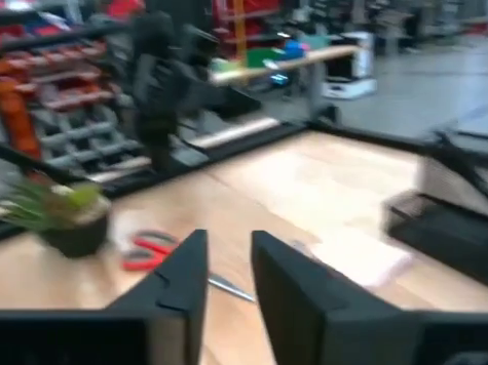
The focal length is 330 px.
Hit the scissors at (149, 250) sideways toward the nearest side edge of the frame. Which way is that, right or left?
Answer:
left
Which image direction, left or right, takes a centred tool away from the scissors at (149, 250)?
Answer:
right
